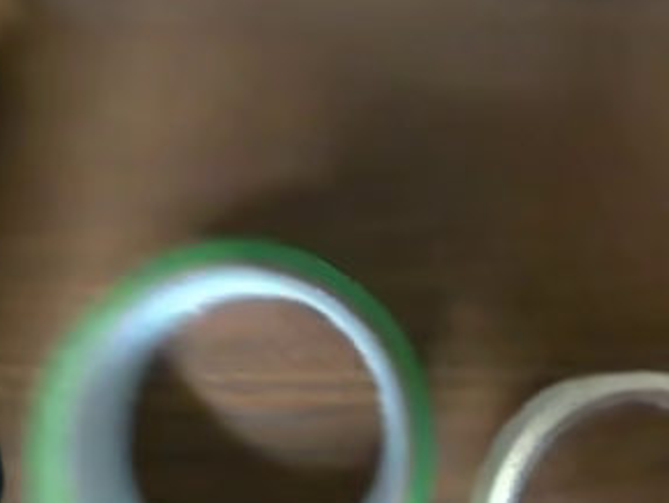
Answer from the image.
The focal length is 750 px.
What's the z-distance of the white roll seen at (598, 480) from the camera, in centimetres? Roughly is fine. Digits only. 21
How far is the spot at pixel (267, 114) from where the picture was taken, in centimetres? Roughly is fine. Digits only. 23
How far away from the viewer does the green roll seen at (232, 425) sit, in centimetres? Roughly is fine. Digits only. 22
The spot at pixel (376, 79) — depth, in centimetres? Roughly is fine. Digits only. 24
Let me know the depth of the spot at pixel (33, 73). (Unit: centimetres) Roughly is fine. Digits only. 24
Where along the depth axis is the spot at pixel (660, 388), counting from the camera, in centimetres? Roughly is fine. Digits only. 20
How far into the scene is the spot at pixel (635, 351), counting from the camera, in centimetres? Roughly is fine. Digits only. 22
